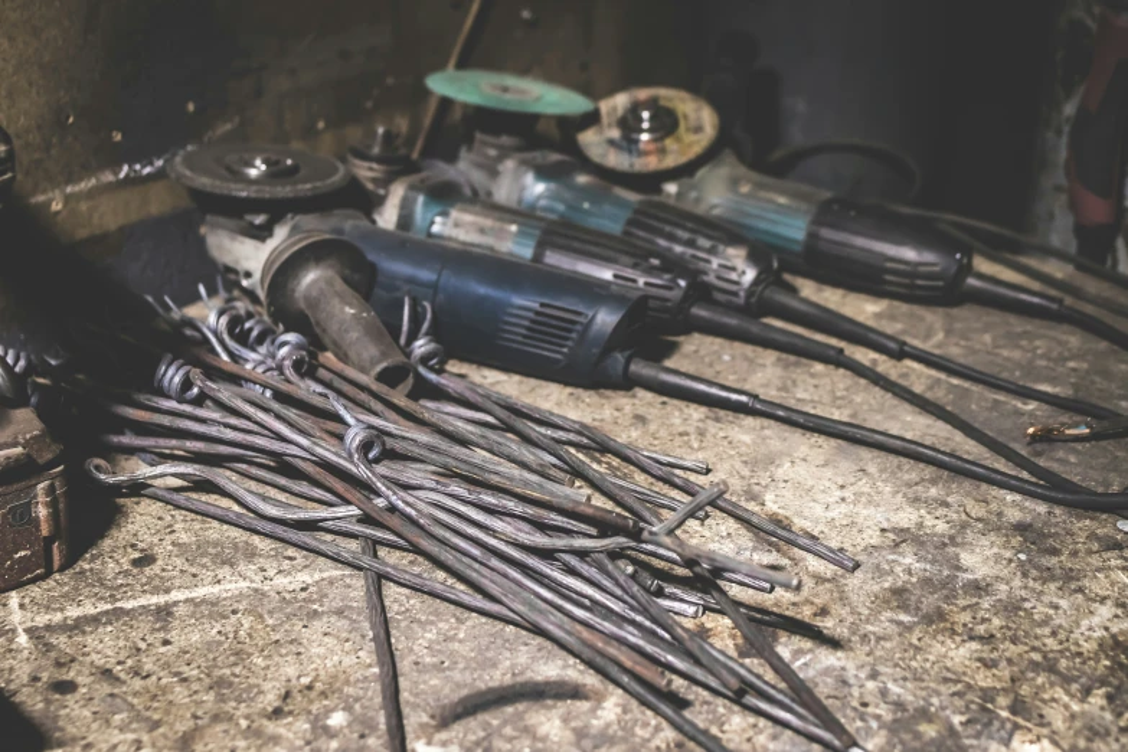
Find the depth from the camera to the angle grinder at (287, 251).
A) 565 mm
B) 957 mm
B)
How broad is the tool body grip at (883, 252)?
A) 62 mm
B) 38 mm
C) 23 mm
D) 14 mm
A)
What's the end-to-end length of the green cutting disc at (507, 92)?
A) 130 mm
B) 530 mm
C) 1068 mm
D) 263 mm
A)
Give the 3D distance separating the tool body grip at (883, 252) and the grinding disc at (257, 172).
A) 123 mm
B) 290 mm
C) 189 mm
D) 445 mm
D)
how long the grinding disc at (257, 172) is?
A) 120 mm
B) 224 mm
A)
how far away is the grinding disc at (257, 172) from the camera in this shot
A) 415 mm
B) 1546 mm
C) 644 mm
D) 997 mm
D)
